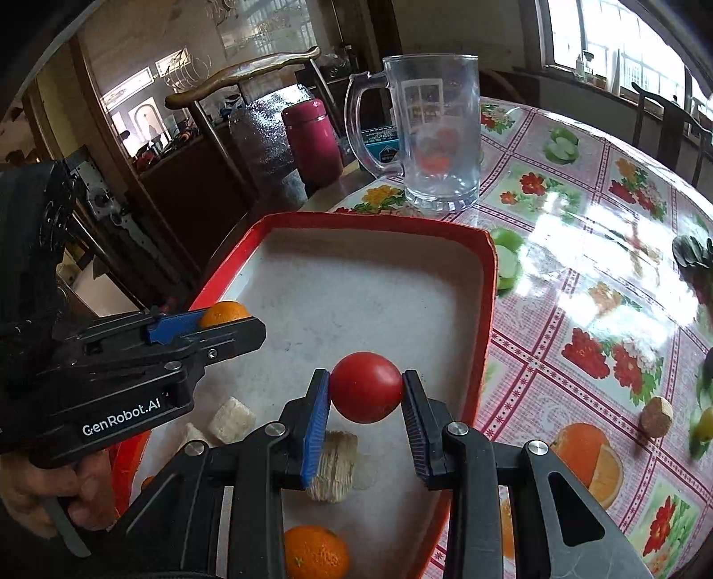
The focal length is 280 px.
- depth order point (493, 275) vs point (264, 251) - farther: point (264, 251)
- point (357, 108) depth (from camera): 0.19 m
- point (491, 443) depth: 0.07 m
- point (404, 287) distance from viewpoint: 0.19 m
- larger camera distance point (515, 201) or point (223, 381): point (515, 201)
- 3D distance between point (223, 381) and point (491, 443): 0.18 m
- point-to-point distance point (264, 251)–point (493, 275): 0.20 m
